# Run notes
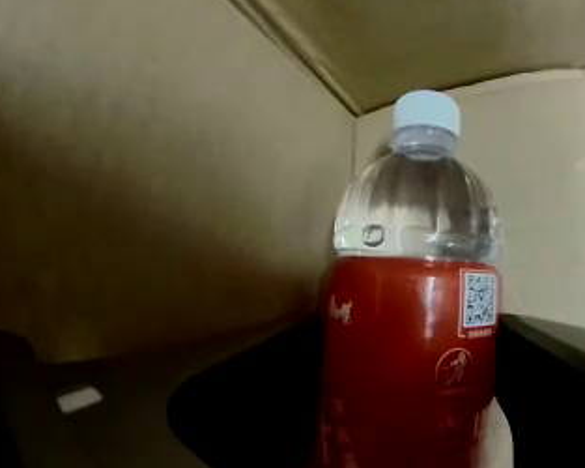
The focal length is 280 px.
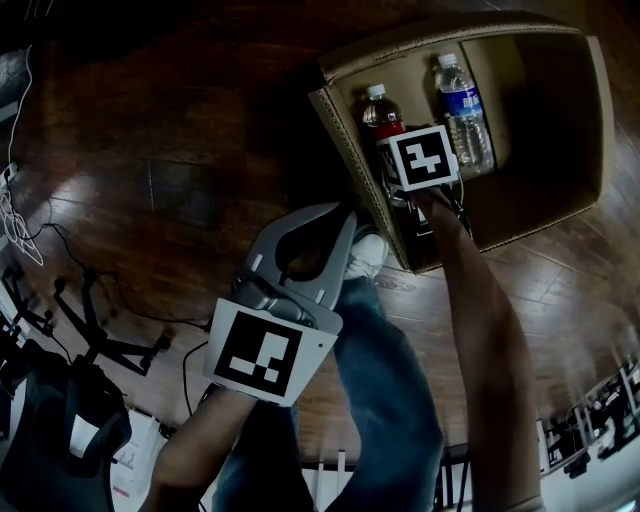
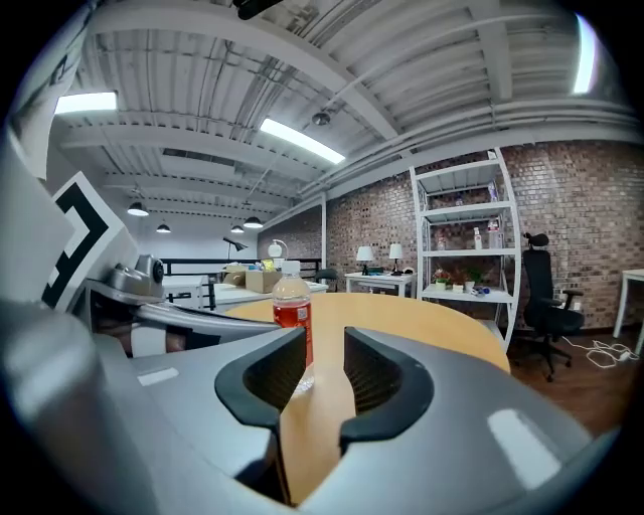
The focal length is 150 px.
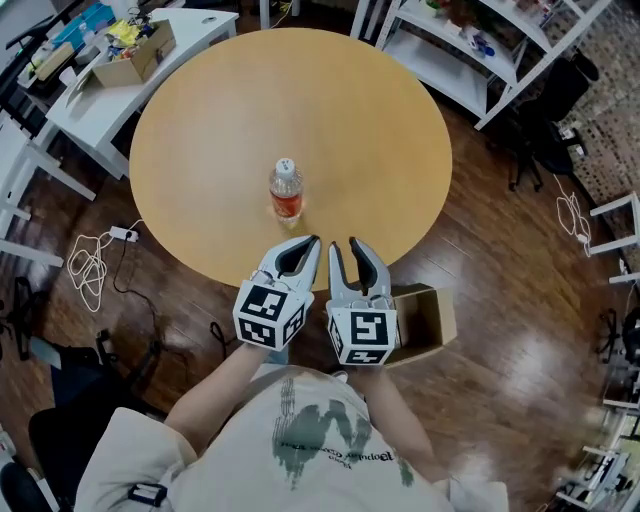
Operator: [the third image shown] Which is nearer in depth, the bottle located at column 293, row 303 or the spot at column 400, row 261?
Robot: the bottle located at column 293, row 303
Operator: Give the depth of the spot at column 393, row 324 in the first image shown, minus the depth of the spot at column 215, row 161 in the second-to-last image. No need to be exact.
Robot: -2.18 m
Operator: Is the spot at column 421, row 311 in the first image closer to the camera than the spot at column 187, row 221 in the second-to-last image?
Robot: yes
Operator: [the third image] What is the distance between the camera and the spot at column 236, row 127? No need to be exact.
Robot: roughly 1.71 m
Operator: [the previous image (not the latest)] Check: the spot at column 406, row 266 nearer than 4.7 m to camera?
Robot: yes
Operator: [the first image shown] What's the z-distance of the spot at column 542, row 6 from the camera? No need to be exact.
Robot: roughly 0.06 m
